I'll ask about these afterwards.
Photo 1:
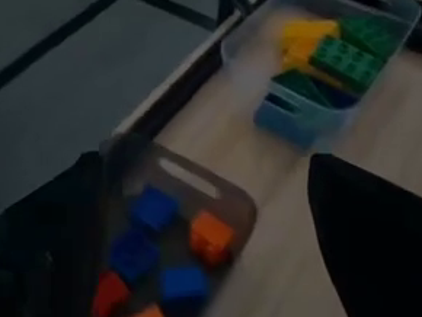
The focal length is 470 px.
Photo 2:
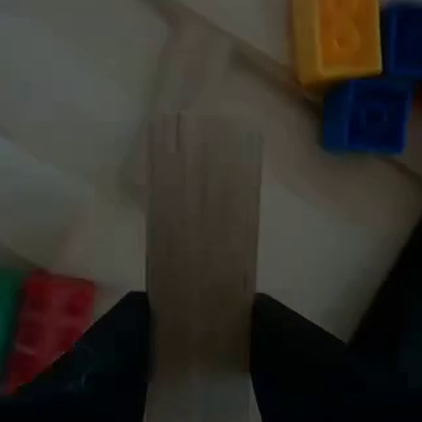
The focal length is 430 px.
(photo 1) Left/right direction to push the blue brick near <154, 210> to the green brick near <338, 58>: right.
